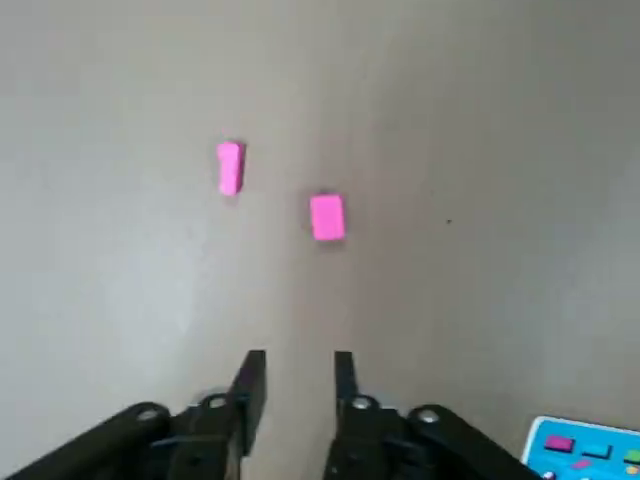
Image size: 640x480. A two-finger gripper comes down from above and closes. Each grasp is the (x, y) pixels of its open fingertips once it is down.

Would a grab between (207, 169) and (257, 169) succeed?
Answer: Yes

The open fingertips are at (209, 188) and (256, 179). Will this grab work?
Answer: Yes

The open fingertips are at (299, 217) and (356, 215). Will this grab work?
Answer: Yes

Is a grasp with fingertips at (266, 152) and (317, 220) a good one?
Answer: No

